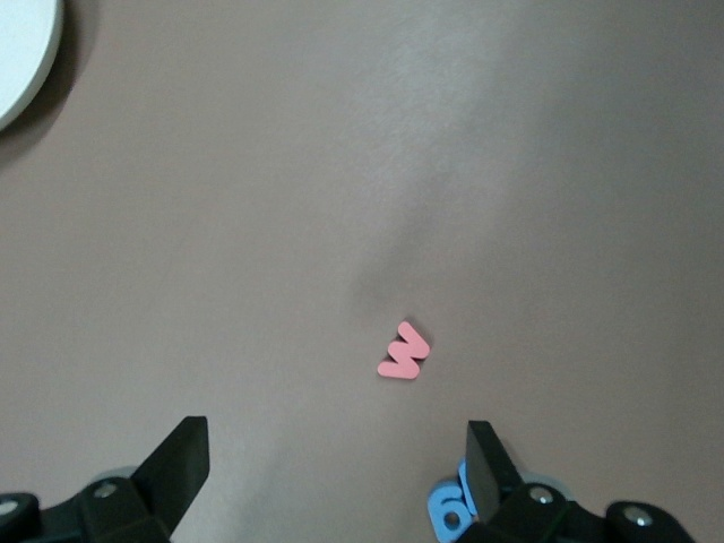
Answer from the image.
Q1. I want to know how far the blue letter at x=449, y=511 is from the camera. Measure in meters.
A1. 0.267

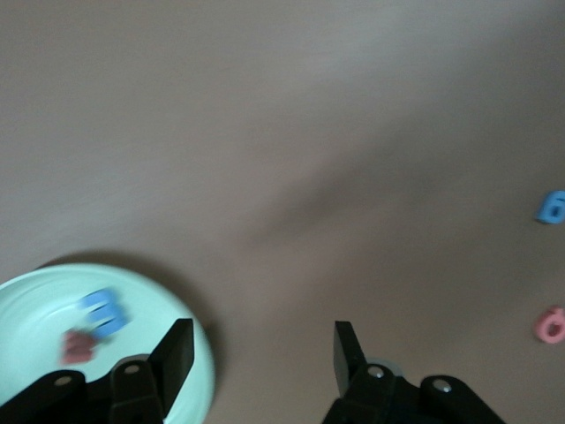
Q2. I want to know how far pixel x=18, y=82 is from the camera. Measure in meters.
A2. 0.255

